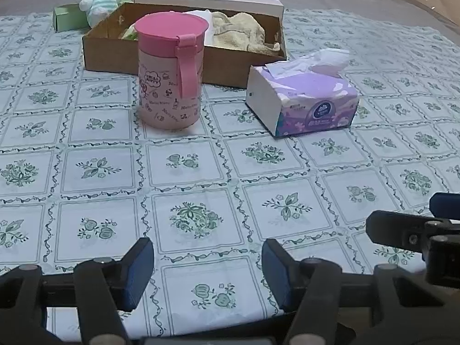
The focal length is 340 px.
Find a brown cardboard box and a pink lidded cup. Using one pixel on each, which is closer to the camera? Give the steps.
Brown cardboard box: pixel (107, 53), depth ~ 53.3 cm
Pink lidded cup: pixel (170, 68), depth ~ 39.8 cm
Compare the depths: 39.8 < 53.3
Closer to the camera: pink lidded cup
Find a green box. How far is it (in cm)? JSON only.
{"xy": [68, 16], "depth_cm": 68.8}
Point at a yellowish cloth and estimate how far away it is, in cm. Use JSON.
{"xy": [243, 30], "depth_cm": 57.2}
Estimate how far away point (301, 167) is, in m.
0.410
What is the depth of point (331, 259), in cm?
31.8
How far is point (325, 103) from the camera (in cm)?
44.0
